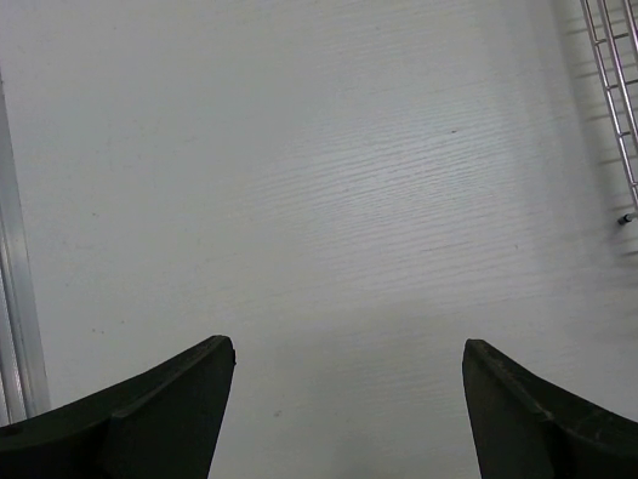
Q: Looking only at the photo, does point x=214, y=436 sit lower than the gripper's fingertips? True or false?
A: True
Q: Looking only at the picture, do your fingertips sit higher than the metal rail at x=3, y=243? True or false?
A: False
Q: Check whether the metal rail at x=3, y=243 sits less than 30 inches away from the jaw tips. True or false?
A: True
